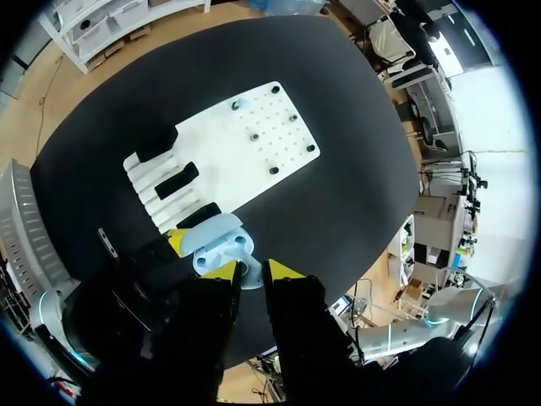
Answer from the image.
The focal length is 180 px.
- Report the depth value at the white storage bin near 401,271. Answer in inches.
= 47.5
